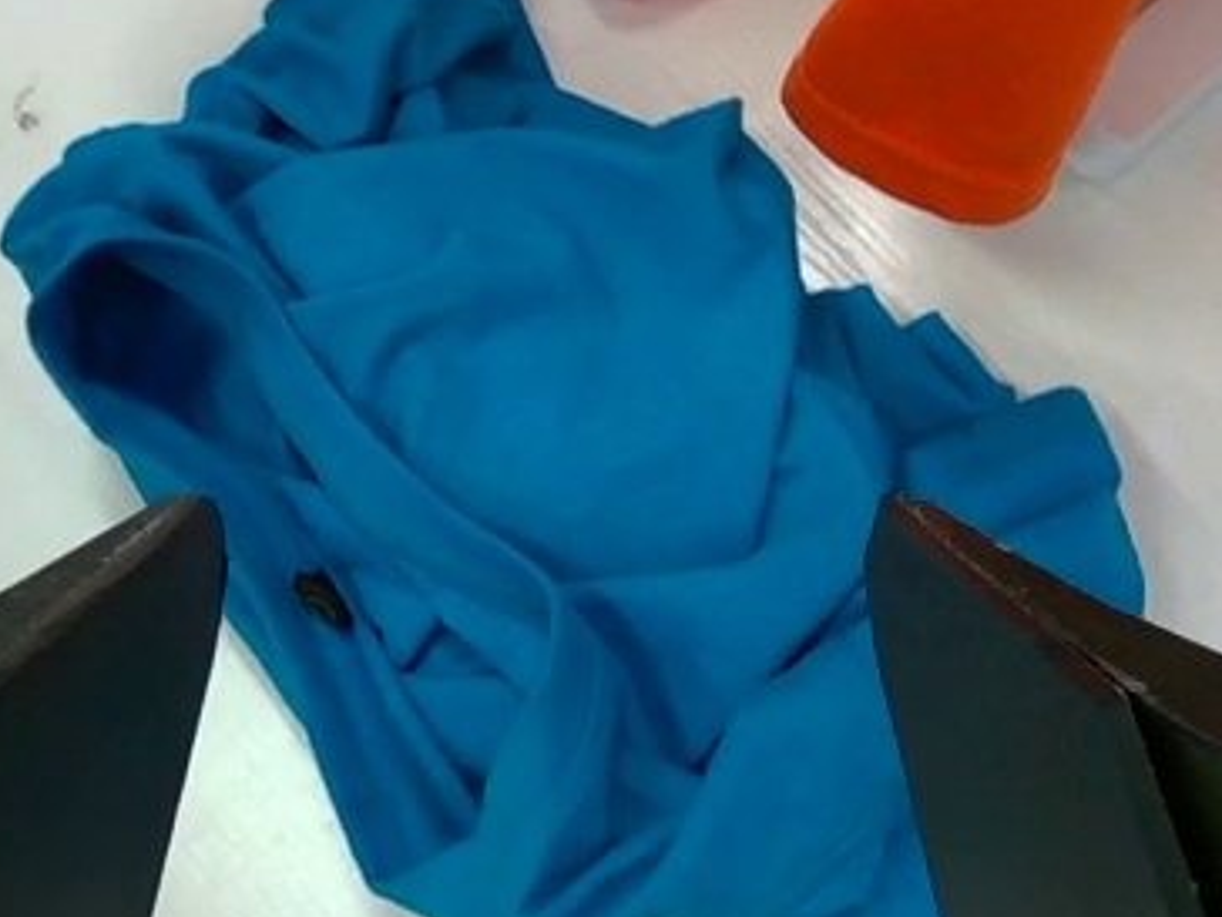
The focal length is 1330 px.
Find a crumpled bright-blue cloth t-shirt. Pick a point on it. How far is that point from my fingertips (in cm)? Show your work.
Where the fingertips would meet: at (539, 526), depth ≈ 14.9 cm
Crumpled bright-blue cloth t-shirt: at (522, 314), depth ≈ 35.5 cm
Forward = object depth - fingertip depth = 35.5 - 14.9 = 20.6 cm
Right of the fingertips ≈ -0.5 cm
Down from the fingertips ≈ -2.8 cm
Distance = √(forward² + right² + down²) = √(20.6² + (-0.5)² + (-2.8)²) = 20.8 cm
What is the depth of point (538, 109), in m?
0.41
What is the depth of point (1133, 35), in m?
0.40
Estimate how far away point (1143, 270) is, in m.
0.39
